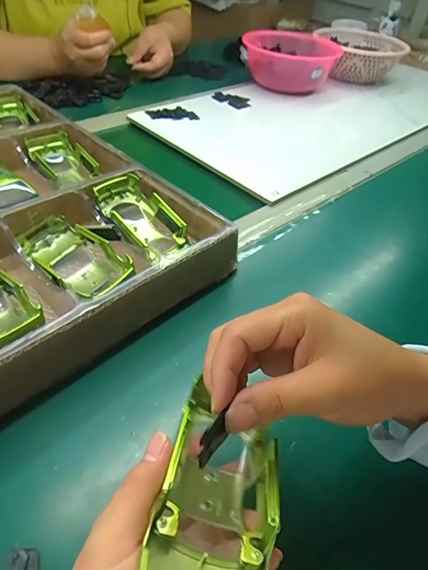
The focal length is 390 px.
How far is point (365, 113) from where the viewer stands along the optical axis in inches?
34.34

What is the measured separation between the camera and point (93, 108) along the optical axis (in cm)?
68.5

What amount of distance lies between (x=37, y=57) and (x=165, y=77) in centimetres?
25.1

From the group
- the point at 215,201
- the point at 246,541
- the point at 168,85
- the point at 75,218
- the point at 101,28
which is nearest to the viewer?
the point at 246,541

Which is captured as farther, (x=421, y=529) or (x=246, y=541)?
(x=421, y=529)

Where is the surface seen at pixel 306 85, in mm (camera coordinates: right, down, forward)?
(177, -380, 749)

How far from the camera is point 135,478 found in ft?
0.56

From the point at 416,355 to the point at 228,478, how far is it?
0.12 m

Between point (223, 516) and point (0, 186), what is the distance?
0.39m

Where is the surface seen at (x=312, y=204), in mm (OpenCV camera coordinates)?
(125, -102, 498)

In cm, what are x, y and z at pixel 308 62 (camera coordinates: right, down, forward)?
(16.6, -39.3, 69.5)

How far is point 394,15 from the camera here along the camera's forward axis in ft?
3.28

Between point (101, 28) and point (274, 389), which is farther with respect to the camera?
point (101, 28)

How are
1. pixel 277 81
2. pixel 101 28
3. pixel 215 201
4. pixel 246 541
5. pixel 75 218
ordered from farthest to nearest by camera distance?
pixel 277 81, pixel 101 28, pixel 215 201, pixel 75 218, pixel 246 541

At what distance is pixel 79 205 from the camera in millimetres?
395

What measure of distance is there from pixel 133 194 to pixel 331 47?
0.60 metres

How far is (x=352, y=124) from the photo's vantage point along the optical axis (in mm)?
900

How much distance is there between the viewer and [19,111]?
56.9 centimetres

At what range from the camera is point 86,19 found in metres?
0.62

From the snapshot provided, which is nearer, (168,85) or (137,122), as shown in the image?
(137,122)

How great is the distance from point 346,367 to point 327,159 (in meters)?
0.88

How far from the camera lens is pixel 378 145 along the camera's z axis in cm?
95.9

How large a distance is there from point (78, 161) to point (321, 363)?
42.5 cm
